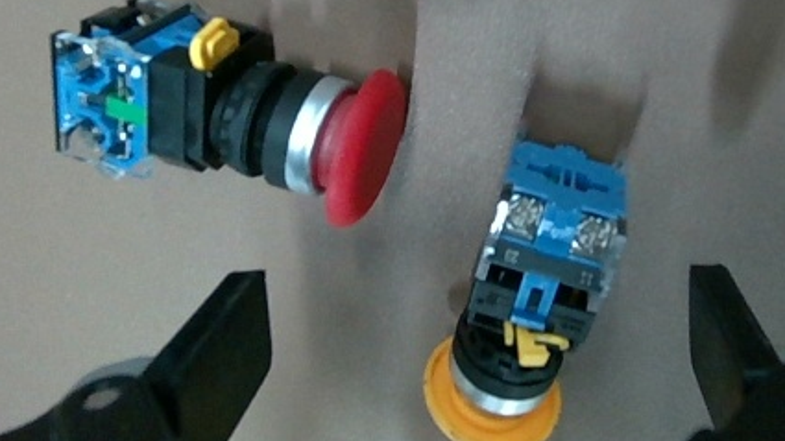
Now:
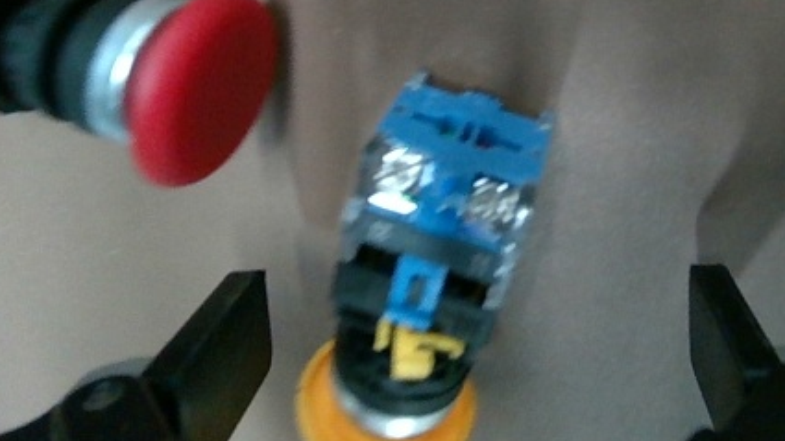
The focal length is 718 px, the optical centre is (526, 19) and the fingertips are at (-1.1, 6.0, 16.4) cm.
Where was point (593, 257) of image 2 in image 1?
[651, 270]
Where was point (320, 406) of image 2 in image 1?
[444, 394]
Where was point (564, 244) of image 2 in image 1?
[628, 260]
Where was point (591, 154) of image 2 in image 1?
[652, 188]
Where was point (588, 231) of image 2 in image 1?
[648, 249]
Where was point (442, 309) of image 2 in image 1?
[554, 313]
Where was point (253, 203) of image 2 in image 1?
[386, 231]
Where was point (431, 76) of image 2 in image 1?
[529, 131]
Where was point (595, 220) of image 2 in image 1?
[654, 240]
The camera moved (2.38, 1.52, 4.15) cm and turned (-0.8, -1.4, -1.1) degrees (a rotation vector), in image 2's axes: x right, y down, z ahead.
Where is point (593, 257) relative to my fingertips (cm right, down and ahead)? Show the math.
Match in image 1: (651, 270)
Lens distortion: small
With the camera's turn undone = (651, 270) rotated by (0.8, 1.4, 1.1) degrees = (664, 262)
Disparity in x = 664 - 593 = 71 px
Pixels from centre = 664 - 526 = 138 px
Depth = (focal length * move right - pixels from centre * move ahead) / disparity = (718 * 2.38 - 138 * 4.15) / 71 = (1708.84 - 572.7) / 71 = 1136.14 / 71 = 16.0 cm
Right of the camera = (x - centre x) * depth / focal length = (593 - 526) * 16.0 / 718 = 1.5 cm
Down from the camera = (y - centre y) * depth / focal length = (257 - 19) * 16.0 / 718 = 5.3 cm
From the fingertips = (right, down, depth) - fingertips = (1.5, 5.3, 16.0) - (-1.1, 6.0, 16.4) = (2.6, -0.7, -0.4) cm
Between the fingers? maybe
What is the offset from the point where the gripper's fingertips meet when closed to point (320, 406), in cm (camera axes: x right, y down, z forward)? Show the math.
Match in image 1: (444, 394)
Lens distortion: small
With the camera's turn undone = (444, 394) rotated by (0.8, 1.4, 1.1) degrees = (455, 379)
Disparity in x = 455 - 320 = 135 px
Pixels from centre = 455 - 526 = -71 px
Depth = (focal length * move right - pixels from centre * move ahead) / disparity = (718 * 2.38 - (-71) * 4.15) / 135 = (1708.84 - (-294.65)) / 135 = 2003.49 / 135 = 14.8 cm
Right of the camera = (x - centre x) * depth / focal length = (320 - 526) * 14.8 / 718 = -4.2 cm
Down from the camera = (y - centre y) * depth / focal length = (406 - 19) * 14.8 / 718 = 8.0 cm
From the fingertips = (right, down, depth) - fingertips = (-4.2, 8.0, 14.8) - (-1.1, 6.0, 16.4) = (-3.1, 2.0, -1.6) cm
Between the fingers? no
